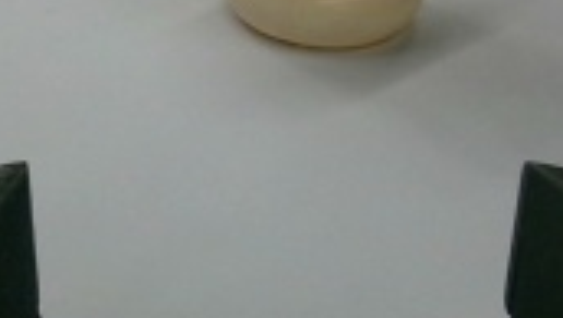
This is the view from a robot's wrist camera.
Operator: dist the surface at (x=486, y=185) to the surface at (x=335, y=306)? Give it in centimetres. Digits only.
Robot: 9.0
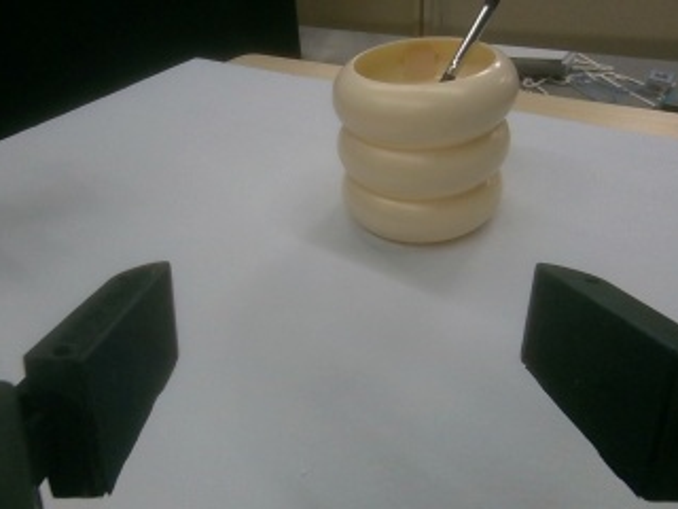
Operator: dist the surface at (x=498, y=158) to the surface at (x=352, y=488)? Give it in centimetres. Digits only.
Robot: 18.9
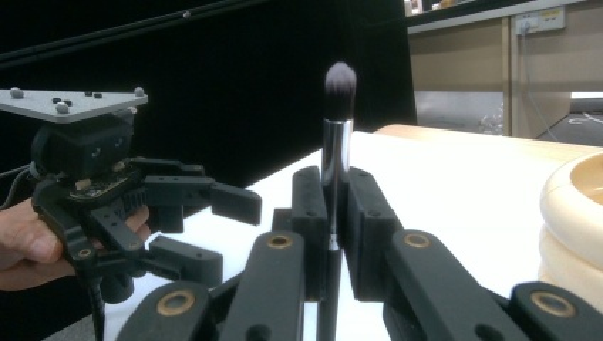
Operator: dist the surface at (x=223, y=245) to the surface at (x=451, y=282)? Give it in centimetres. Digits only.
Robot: 36.8
